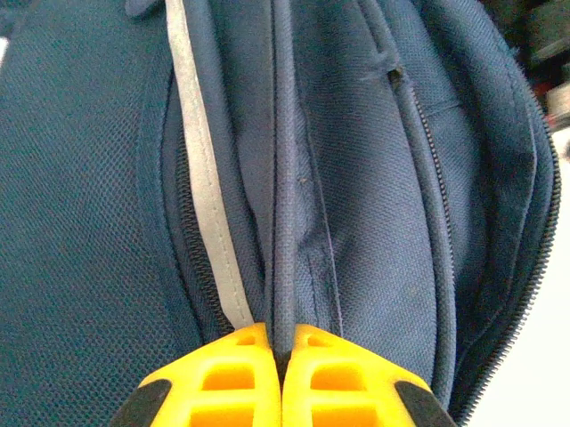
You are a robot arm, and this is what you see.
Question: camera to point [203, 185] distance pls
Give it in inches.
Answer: 4.2 in.

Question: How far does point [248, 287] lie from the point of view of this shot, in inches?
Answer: 4.0 in.

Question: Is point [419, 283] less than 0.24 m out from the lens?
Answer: Yes.

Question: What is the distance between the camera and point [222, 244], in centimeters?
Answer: 10.5 cm.

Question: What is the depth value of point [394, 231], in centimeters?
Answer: 10.8 cm.

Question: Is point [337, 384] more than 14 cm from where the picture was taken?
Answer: No.

